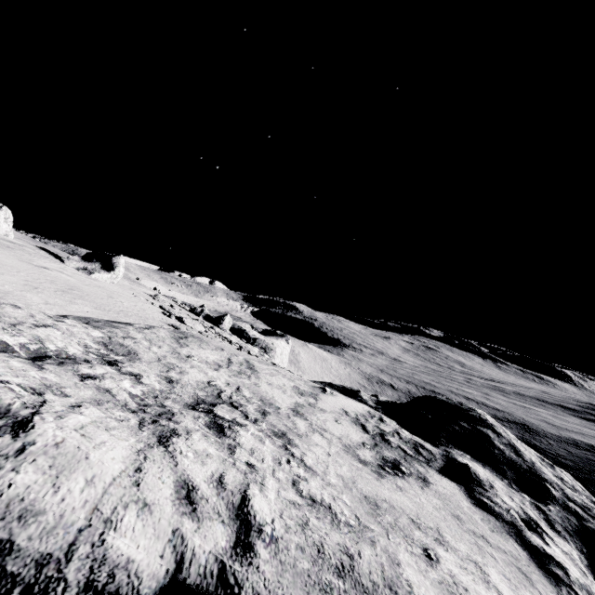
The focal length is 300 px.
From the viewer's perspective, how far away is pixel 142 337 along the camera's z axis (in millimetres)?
9453

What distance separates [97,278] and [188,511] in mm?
22210

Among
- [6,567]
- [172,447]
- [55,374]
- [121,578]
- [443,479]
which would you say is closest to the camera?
[6,567]

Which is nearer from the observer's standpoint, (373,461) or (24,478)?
(24,478)

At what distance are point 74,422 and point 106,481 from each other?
83cm

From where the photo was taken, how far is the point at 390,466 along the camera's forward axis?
7.86 m

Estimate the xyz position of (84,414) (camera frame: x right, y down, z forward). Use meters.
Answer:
(-2.72, 1.49, 3.79)

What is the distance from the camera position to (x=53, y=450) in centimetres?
304

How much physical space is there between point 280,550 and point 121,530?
193 cm

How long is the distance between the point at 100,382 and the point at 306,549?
4.19 m

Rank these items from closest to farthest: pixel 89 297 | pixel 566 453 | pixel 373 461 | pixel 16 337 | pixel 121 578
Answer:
pixel 121 578, pixel 16 337, pixel 373 461, pixel 89 297, pixel 566 453

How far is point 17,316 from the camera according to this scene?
20.2ft

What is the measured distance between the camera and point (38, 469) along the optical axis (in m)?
2.86

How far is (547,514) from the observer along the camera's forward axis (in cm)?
845

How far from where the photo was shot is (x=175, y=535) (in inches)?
126

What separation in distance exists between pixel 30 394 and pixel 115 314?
10.8 m

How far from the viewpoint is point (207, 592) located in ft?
9.99

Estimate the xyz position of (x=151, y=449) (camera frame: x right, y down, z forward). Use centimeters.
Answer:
(-192, 200, 391)

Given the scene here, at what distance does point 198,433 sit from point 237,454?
75 cm

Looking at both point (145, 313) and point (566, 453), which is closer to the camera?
point (145, 313)

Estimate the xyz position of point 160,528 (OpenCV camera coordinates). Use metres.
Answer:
(-1.46, 2.47, 3.18)

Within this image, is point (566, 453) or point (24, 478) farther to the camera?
point (566, 453)

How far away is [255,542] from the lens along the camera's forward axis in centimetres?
366
